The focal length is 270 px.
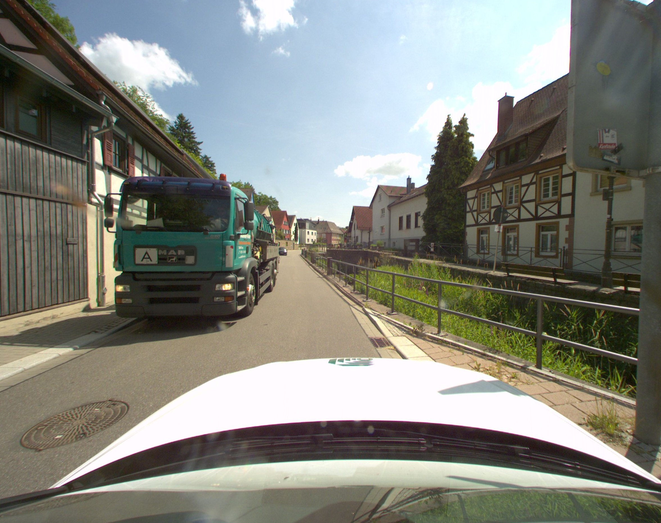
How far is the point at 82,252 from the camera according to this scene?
22.6 feet

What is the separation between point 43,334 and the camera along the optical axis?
5380 millimetres

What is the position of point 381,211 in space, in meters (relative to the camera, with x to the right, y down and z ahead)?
(8.29, -7.80, 43.05)

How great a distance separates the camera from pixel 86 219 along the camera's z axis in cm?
693

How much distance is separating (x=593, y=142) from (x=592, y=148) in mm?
75

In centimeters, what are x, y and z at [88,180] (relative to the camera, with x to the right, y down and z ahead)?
(-606, -202, 723)

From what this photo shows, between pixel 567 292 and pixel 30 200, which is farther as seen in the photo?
pixel 567 292

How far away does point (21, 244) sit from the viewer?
555cm

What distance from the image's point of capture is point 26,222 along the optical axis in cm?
564

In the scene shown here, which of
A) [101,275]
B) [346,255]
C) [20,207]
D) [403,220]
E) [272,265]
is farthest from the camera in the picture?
[403,220]

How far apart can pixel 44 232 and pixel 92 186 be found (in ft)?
5.93

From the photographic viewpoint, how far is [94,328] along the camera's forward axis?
5749 mm

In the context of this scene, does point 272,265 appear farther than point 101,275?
Yes

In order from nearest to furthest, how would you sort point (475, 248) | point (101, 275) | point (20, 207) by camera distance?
point (20, 207) → point (101, 275) → point (475, 248)

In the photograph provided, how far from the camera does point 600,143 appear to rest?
1962 millimetres

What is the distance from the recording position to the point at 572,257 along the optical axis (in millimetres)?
12784

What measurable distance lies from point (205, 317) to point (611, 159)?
6744 mm

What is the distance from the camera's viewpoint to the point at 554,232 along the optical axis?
13808mm

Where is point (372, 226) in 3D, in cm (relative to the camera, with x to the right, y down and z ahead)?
(854, -694, 5426)

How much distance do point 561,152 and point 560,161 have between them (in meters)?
0.06

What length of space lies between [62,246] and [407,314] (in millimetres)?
8008

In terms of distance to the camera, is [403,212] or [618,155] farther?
[403,212]

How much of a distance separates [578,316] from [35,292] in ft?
39.4
